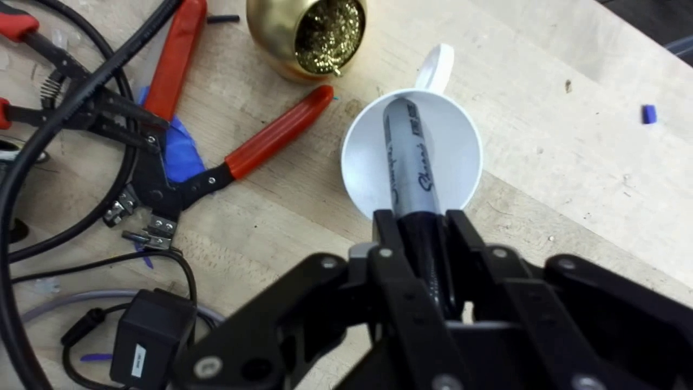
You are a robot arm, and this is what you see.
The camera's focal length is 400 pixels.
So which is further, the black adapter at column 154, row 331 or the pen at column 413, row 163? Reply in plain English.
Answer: Of the black adapter at column 154, row 331 and the pen at column 413, row 163, the more remote from the camera is the black adapter.
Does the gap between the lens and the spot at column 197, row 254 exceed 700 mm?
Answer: no
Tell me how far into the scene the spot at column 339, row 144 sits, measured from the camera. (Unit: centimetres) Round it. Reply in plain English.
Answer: The range from the camera to the spot at column 339, row 144 is 28 cm.
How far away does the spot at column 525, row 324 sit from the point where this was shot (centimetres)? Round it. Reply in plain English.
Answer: The distance from the camera to the spot at column 525, row 324 is 9 cm.
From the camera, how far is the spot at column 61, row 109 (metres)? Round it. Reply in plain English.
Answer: The distance between the lens and the spot at column 61, row 109 is 0.22 m.
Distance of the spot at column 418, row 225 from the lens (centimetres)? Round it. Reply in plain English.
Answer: Measured from the camera, the spot at column 418, row 225 is 16 cm away.
